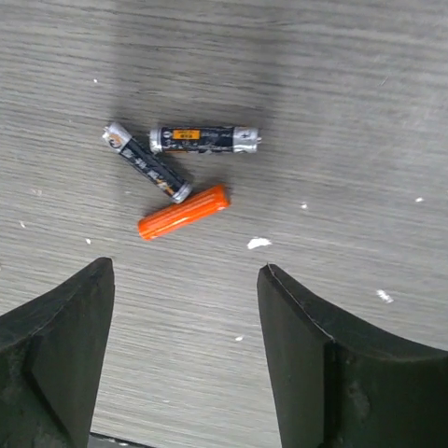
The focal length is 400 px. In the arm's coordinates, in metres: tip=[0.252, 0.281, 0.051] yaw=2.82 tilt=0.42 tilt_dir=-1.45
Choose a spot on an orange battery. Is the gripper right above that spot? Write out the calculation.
Orange battery: at (206, 203)
Going straight down, the gripper lands at: (203, 220)
Gap right in the picture ≈ 0.002 m
Gap up in the picture ≈ 0.013 m
Picture right, in the arm's axes = (cos(yaw), sin(yaw)) = (cos(2.82), sin(2.82)) = (-0.949, 0.316)
Picture up, in the arm's axes = (-sin(yaw), cos(yaw)) = (-0.316, -0.949)
Move = gap right × picture right + gap up × picture up = 0.002 × (-0.949, 0.316) + 0.013 × (-0.316, -0.949) = (-0.006, -0.012) m
Target = tip + move = (0.252, 0.281) + (-0.006, -0.012) = (0.246, 0.269) m
Length of the move = √((-0.006)² + (-0.012)²) = 0.013 m
Lined up (within 0.02 m)? 0.013 < 0.02, so yes
